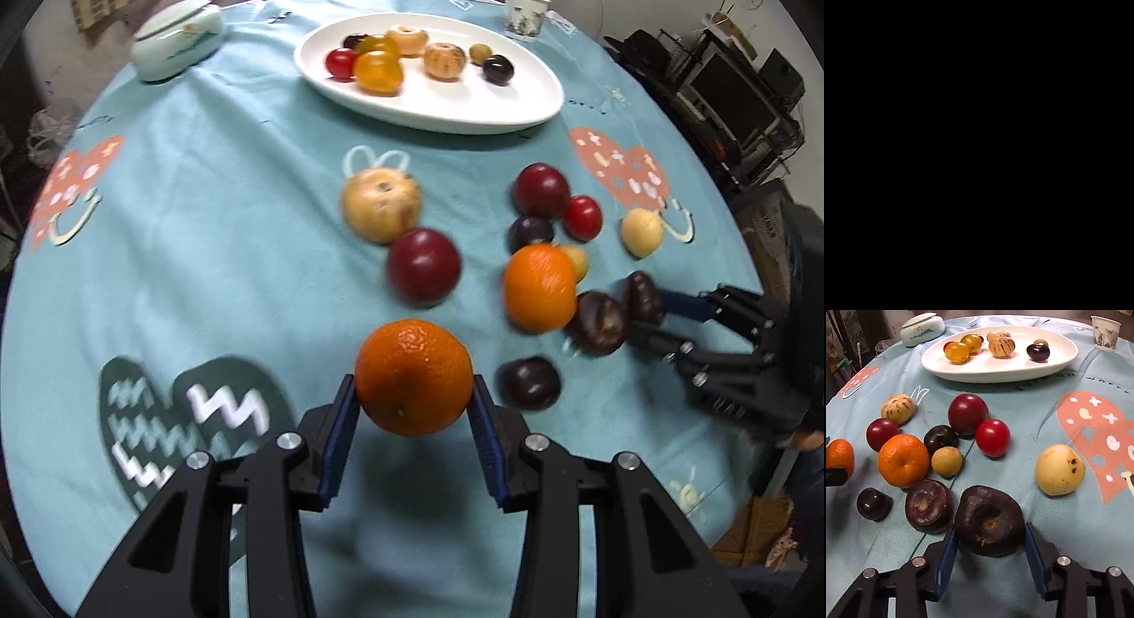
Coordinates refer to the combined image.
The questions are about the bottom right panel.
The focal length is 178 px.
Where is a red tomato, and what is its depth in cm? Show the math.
Pixel: (993, 438)
Edge pixels: (985, 455), (1000, 420)
Apparent size = sqrt((1000 - 985)^2 + (455 - 420)^2) = 38 px
Physical size: about 3.2 cm
Distance from the camera = focal length * physical size / apparent size = 178 * 3.2 / 38 = 15.0 cm
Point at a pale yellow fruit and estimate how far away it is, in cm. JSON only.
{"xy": [1060, 469], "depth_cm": 10.9}
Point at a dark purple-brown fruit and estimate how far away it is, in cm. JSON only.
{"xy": [990, 521], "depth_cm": 11.1}
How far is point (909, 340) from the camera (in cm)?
33.8
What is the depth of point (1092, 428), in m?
0.16
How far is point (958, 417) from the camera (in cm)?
14.6
